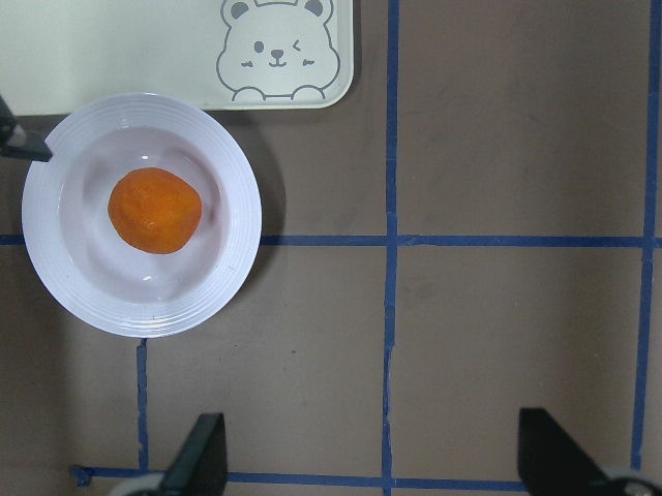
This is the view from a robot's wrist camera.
From the fingertips, how far forward (along the gripper axis) is the white round plate seen at 129,291? Answer: about 296 mm
Compute the depth of the orange seen at 155,207 in camera coordinates. Answer: about 397 mm
Teleop check: in the wrist view, should I jog up or down to line up with the orange seen at 155,207, and how far? Answer: up 70 mm
How far sideways must you move the gripper to be aligned with the white round plate seen at 129,291? Answer: left 206 mm
Is the orange seen at 155,207 right of the gripper or left of it? Answer: left
